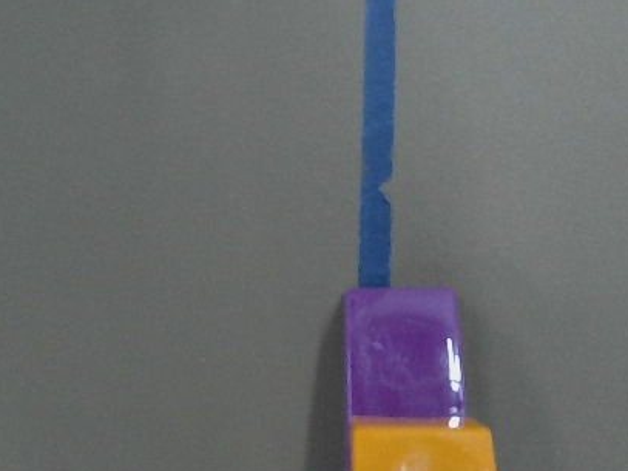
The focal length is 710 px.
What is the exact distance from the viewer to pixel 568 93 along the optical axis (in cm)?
21.8

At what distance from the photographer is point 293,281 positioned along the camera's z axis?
21.7 cm

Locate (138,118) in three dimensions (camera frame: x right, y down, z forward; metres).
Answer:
(-0.054, -0.036, 0.223)

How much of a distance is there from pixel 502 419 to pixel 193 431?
3.60 inches

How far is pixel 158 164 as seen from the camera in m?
0.222

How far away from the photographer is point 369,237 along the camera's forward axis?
217mm

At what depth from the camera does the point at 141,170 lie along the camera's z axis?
0.222 m

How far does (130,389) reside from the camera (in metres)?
0.217

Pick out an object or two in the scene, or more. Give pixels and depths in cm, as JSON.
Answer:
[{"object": "purple block", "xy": [400, 369], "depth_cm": 18.1}]

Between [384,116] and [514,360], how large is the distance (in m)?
0.084

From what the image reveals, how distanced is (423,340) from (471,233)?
0.153 feet

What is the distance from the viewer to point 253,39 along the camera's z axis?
22.4cm

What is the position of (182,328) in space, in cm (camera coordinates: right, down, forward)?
(-3.9, 2.8, 21.8)

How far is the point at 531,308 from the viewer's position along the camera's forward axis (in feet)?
0.700

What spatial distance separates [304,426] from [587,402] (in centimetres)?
8.5
